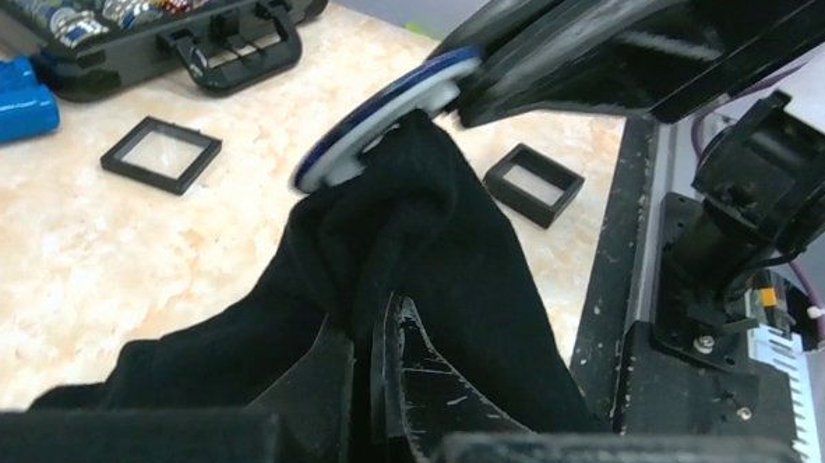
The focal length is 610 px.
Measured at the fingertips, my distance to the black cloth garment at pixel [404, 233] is 0.034 m.
